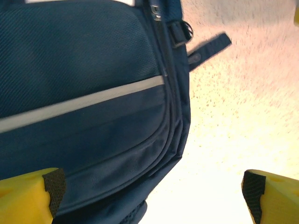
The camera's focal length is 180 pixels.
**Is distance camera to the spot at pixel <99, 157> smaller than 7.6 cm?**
No.

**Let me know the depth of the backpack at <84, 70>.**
Roughly 17.4 cm.

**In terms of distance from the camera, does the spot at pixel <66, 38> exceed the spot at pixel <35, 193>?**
Yes.

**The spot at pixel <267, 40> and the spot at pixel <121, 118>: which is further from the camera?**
The spot at pixel <267, 40>.

